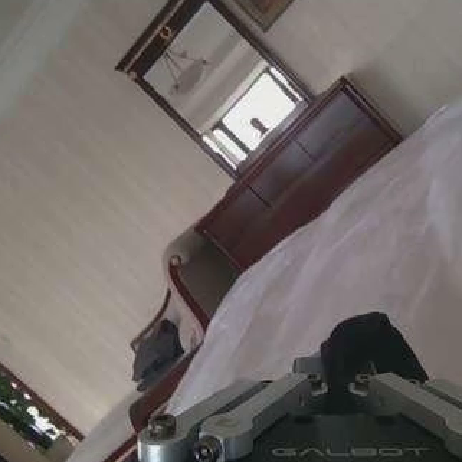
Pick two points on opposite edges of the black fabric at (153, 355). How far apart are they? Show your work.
Physical size ≈ 40.0 cm
Edges: (132, 376), (178, 331)
Size in the image = √((178 − 132)² + (376 − 331)²) = 64 px
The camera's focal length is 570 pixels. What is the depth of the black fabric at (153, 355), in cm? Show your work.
Depth = focal length × physical size / size in the image = 570 × 40.0 / 64 = 356.2 cm
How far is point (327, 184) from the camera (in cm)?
297.6
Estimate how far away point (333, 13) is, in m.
3.177
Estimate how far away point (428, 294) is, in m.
0.504
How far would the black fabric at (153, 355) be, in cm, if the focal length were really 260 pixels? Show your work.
Depth = focal length × physical size / size in the image = 260 × 40.0 / 64 = 162.5 cm
